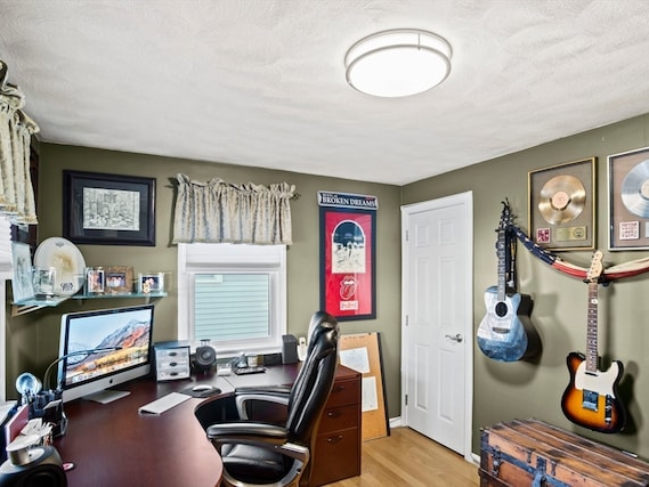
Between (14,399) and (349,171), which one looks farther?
(349,171)

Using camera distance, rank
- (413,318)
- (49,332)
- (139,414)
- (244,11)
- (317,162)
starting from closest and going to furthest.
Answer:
1. (244,11)
2. (139,414)
3. (49,332)
4. (317,162)
5. (413,318)

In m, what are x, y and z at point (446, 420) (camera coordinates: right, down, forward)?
(1.01, 1.46, 3.47)

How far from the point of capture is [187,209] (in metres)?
3.10

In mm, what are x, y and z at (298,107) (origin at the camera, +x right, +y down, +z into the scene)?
(-132, -683, 2116)

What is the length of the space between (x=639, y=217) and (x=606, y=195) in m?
0.22

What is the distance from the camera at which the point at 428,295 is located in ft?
12.2

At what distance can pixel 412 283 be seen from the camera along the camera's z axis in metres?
3.91

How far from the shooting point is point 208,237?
3.17m

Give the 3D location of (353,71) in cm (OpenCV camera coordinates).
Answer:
(11, -65, 160)

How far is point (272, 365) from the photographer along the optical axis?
10.5ft

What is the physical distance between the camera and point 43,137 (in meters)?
2.64

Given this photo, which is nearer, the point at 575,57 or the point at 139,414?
the point at 575,57

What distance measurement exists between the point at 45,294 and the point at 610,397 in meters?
3.09

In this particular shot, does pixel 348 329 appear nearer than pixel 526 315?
No

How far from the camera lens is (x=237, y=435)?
1904mm

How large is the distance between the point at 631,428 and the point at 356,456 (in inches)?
66.4

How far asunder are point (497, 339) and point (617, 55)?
6.02 ft

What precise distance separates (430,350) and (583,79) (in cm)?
251

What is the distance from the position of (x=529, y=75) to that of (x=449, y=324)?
222 cm

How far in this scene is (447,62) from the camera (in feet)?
5.01

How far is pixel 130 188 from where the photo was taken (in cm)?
297

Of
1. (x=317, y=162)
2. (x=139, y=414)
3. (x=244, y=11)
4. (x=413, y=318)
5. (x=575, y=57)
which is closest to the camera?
(x=244, y=11)
